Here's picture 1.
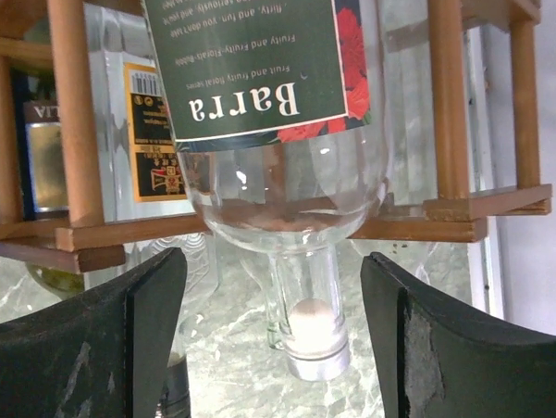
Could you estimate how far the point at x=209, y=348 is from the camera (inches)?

15.7

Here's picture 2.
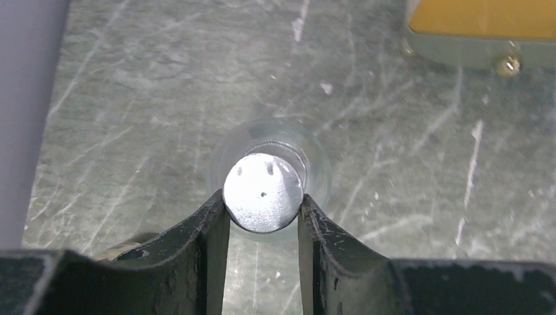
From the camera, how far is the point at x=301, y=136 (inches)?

14.1

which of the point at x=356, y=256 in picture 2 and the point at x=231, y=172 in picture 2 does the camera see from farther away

point at x=231, y=172 in picture 2

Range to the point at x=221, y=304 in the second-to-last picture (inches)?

15.6

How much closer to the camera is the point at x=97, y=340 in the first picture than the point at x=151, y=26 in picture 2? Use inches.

11.2

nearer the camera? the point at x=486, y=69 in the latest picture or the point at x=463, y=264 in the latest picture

point at x=463, y=264 in the latest picture

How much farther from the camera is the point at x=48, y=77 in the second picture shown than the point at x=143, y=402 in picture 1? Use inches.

10.5

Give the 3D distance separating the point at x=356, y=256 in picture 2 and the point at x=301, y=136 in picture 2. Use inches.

11.3

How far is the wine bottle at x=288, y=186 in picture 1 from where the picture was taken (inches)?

5.6

